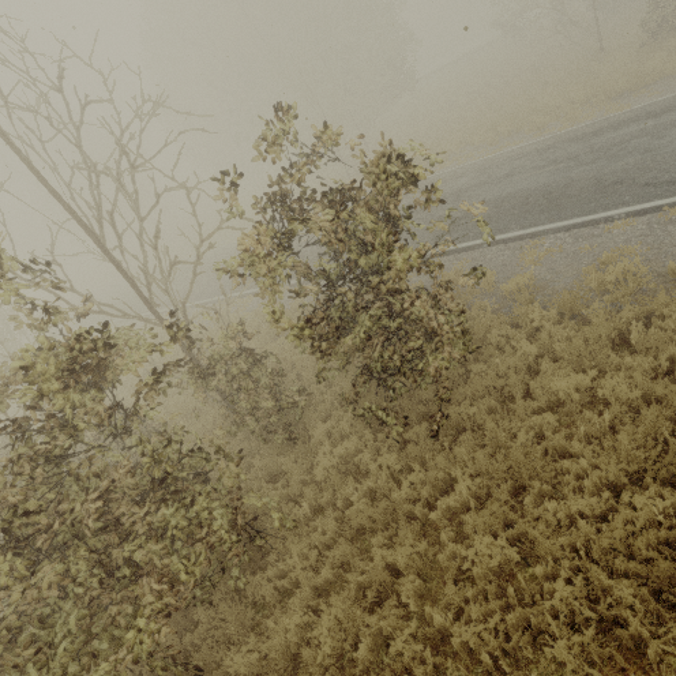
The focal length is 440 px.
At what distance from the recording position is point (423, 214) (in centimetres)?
1557

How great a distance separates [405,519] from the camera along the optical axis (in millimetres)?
6622

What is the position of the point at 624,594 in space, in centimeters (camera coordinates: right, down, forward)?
(303, 270, 445)

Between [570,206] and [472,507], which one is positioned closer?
[472,507]

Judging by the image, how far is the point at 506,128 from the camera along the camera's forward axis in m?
18.5

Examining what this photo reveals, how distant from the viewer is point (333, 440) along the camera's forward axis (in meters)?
8.74

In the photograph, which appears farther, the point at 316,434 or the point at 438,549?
the point at 316,434

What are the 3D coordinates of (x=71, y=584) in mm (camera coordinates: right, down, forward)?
(-2878, 2676, 4942)

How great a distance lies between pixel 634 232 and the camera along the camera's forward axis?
365 inches

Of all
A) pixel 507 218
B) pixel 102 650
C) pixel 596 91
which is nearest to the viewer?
pixel 102 650

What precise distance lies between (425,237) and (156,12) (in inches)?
1367

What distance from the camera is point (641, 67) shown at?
16.7 meters

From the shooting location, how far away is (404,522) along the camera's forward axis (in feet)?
21.4

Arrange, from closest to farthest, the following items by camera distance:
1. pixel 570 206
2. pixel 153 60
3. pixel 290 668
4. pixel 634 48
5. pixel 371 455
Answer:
pixel 290 668
pixel 371 455
pixel 570 206
pixel 634 48
pixel 153 60

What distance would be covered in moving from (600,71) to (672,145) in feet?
35.7

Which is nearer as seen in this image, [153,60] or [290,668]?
[290,668]

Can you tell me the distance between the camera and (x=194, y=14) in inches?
1324

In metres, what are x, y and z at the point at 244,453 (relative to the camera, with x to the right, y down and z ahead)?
(-2.06, 2.59, 9.97)
